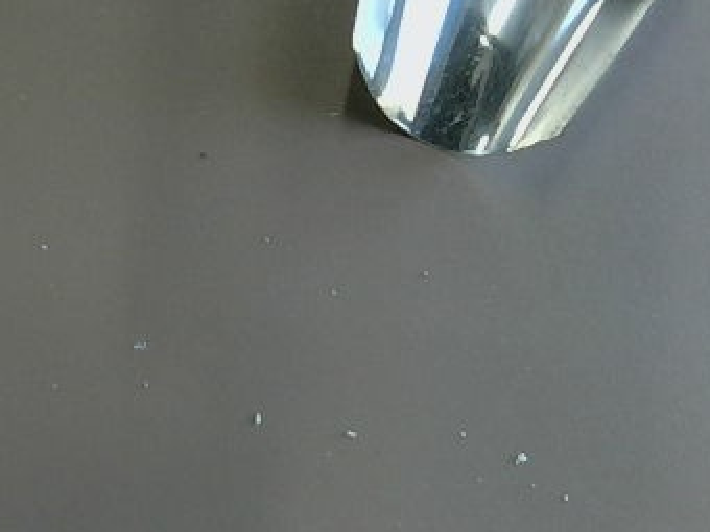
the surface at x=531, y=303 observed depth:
30 centimetres
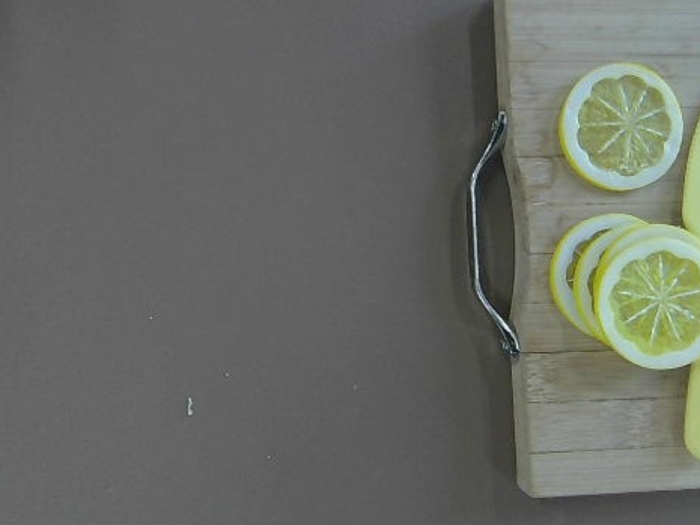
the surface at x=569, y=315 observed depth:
32 centimetres
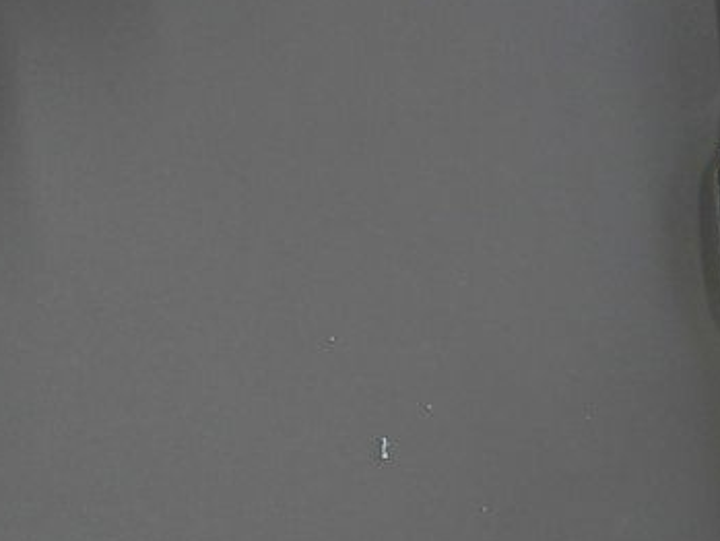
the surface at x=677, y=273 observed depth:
35 centimetres
